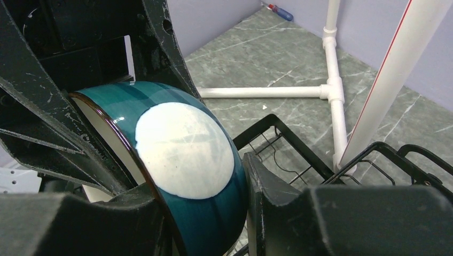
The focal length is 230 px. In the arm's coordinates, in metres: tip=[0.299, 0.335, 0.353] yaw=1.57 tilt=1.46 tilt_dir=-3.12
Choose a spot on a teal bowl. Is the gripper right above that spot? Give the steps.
Teal bowl: pixel (165, 136)
Spot straight below the gripper: (221, 155)
Error right in the picture: about -0.005 m
Error up in the picture: about -0.021 m (measured parallel to the ground, though from here the point appears above the landing spot)
Picture right, in the arm's axes = (cos(yaw), sin(yaw)) = (cos(1.57), sin(1.57)) = (0.001, 1.000)
Picture up, in the arm's axes = (-sin(yaw), cos(yaw)) = (-1.000, 0.001)
Move = error right * picture right + error up * picture up = -0.005 * (0.001, 1.000) + (-0.021) * (-1.000, 0.001) = (0.021, -0.005) m
Target = tip + move = (0.299, 0.335) + (0.021, -0.005) = (0.320, 0.330) m
Distance to move = sqrt(0.021^2 + (-0.005)^2) = 0.022 m
Lined up (within 0.02 m)? 0.022 >= 0.02, so no
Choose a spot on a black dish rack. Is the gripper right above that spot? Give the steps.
Black dish rack: pixel (423, 178)
Spot straight below the gripper: (221, 155)
Error right in the picture: about 0.160 m
Error up in the picture: about 0.008 m (measured parallel to the ground, though from here the point appears below the landing spot)
Picture right, in the arm's axes = (cos(yaw), sin(yaw)) = (cos(1.57), sin(1.57)) = (0.001, 1.000)
Picture up, in the arm's axes = (-sin(yaw), cos(yaw)) = (-1.000, 0.001)
Move = error right * picture right + error up * picture up = 0.160 * (0.001, 1.000) + 0.008 * (-1.000, 0.001) = (-0.008, 0.160) m
Target = tip + move = (0.299, 0.335) + (-0.008, 0.160) = (0.291, 0.495) m
Distance to move = sqrt((-0.008)^2 + 0.160^2) = 0.160 m
Lined up (within 0.02 m)? 0.160 >= 0.02, so no
